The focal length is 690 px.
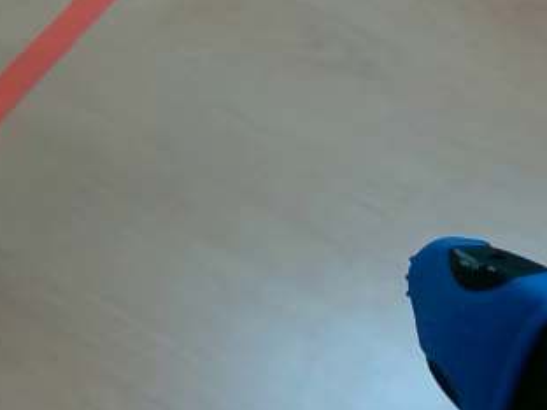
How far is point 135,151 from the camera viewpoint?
1.134 ft

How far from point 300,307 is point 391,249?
0.056 meters

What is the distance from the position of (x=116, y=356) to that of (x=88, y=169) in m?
0.099

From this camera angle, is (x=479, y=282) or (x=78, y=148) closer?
(x=479, y=282)

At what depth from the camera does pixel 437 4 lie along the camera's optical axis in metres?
0.438

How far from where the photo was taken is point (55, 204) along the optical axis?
32.2 centimetres

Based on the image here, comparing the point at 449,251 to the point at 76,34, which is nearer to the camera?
the point at 449,251

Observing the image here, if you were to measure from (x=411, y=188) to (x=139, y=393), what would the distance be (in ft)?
0.567

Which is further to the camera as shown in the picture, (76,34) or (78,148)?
(76,34)

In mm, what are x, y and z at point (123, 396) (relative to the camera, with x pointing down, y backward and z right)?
(81, -280, -63)

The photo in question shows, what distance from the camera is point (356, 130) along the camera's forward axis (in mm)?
376

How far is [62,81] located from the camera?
1.186ft

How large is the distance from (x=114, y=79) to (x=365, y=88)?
5.43 inches

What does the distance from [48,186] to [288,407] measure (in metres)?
0.155

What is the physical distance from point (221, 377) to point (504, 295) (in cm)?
21.6

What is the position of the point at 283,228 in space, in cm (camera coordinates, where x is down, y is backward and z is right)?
(1.2, -33.7, 0.4)

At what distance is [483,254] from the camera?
0.333 feet

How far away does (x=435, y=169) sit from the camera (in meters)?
0.370

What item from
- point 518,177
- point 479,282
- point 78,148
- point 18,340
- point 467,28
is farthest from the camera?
point 467,28

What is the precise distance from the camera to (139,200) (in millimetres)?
331

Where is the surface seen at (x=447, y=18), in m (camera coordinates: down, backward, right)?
(-0.112, -0.433, 0.103)

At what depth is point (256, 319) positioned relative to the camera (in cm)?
30.9

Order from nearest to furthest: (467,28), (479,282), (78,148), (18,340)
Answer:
(479,282)
(18,340)
(78,148)
(467,28)
